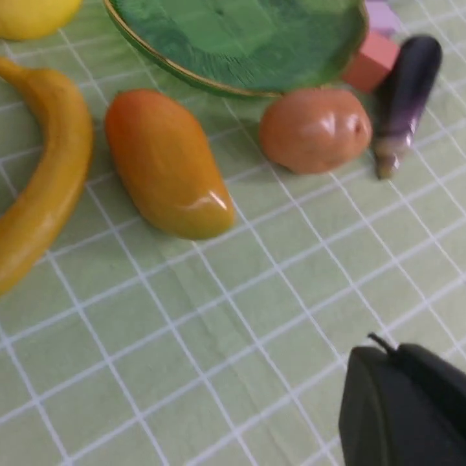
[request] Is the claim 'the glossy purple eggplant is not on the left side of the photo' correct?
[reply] Yes.
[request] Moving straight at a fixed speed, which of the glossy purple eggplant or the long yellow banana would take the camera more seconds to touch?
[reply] The glossy purple eggplant.
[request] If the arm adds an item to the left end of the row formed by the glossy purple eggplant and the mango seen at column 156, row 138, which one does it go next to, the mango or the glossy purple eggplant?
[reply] The mango.
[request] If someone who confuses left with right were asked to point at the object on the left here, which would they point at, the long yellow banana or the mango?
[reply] The mango.
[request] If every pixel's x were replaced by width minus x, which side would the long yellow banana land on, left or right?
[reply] Right.
